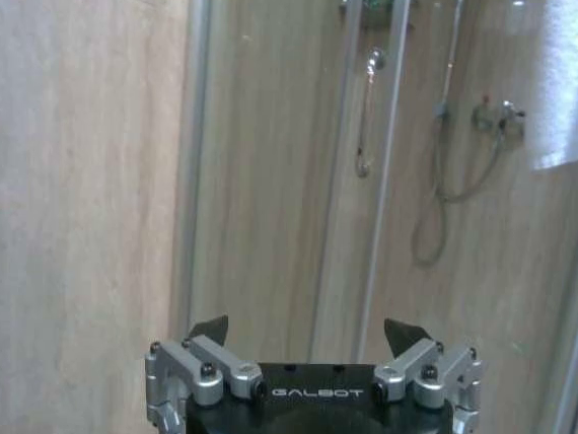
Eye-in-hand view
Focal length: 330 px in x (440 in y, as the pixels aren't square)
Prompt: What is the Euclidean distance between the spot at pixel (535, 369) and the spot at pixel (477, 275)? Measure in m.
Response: approximately 0.278 metres

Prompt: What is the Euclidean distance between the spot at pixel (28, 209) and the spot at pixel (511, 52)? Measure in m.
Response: approximately 1.377 metres

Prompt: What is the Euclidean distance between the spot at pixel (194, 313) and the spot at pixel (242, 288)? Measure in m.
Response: approximately 0.167 metres

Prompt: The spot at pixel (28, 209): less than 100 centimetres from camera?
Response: yes

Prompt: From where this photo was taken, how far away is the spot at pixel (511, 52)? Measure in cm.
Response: approximately 111.0 centimetres

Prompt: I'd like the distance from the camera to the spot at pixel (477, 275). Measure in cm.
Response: approximately 116.8 centimetres

